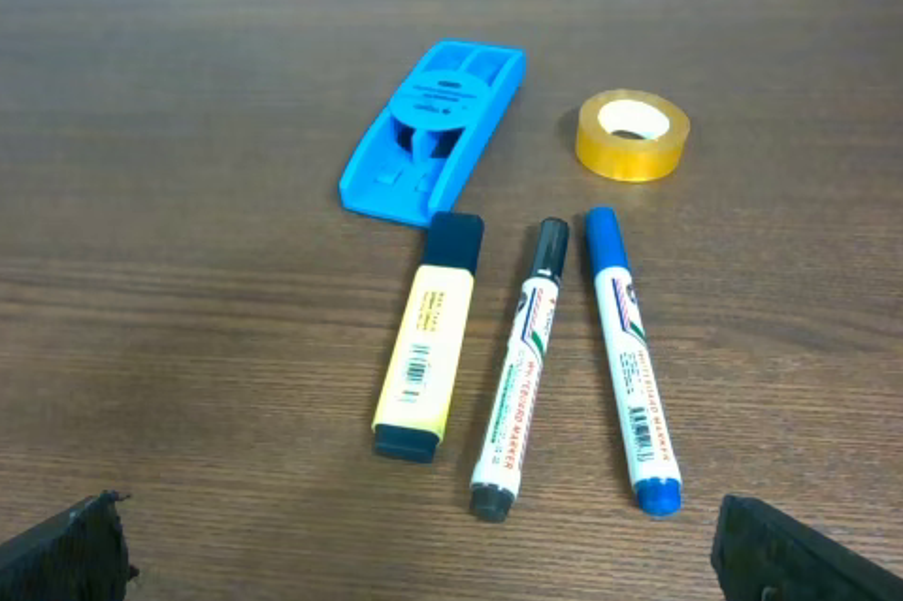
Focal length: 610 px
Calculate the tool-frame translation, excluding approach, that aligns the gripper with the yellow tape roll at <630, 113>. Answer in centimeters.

Right 10.7 centimeters; up 2.8 centimeters.

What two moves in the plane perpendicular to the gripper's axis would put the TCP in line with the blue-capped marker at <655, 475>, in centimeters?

Right 7.5 centimeters; down 6.4 centimeters.

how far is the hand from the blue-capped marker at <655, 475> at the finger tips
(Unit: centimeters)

About 13.2 centimeters.

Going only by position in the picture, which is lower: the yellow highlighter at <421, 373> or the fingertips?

The fingertips.

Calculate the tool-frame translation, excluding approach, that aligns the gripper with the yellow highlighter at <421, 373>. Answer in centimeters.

Left 0.3 centimeters; down 4.6 centimeters.

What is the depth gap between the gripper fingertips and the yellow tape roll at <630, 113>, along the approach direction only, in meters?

About 0.267 meters.

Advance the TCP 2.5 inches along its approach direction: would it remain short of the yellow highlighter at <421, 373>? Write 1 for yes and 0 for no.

1

